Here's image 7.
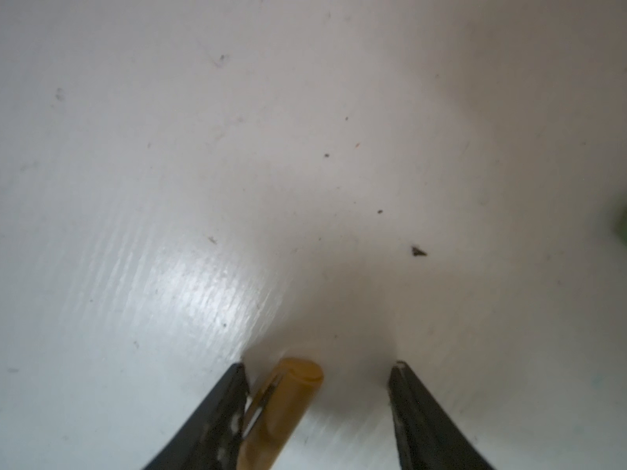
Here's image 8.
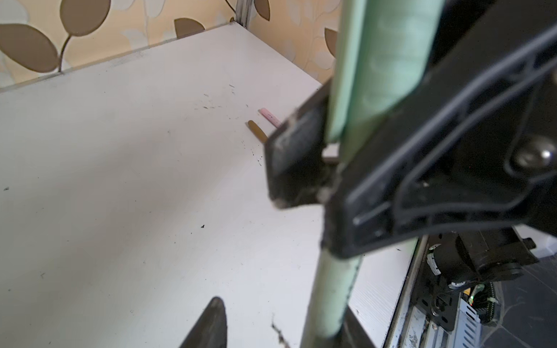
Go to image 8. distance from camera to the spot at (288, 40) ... 0.73m.
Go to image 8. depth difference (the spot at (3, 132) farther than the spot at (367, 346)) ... 0.30m.
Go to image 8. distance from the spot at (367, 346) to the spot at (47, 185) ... 0.44m.
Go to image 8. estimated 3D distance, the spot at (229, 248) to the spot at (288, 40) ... 0.62m.
